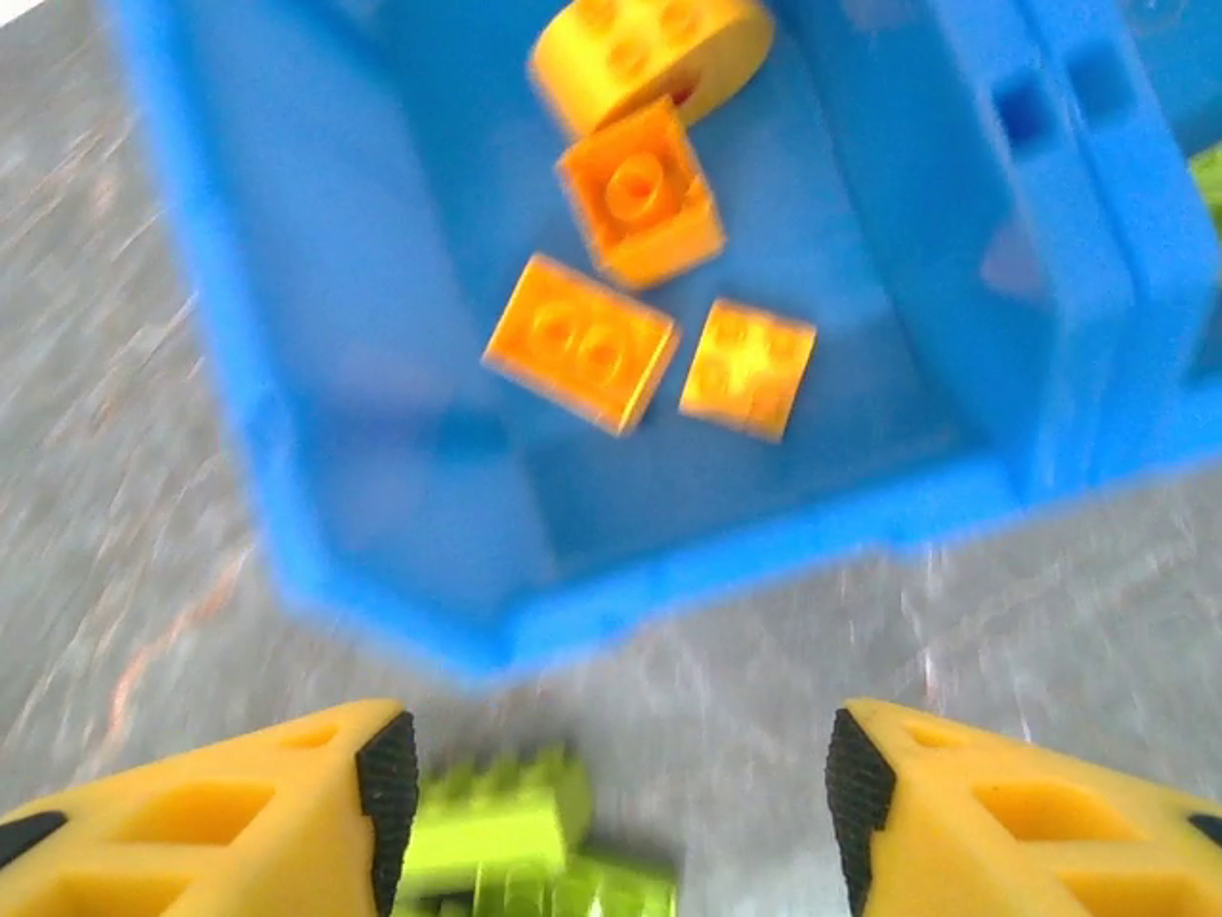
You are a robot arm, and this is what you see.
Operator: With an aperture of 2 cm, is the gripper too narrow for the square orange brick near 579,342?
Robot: Yep.
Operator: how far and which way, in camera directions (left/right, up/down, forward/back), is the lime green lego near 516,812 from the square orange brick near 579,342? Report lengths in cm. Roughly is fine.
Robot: left 2, down 14 and back 0
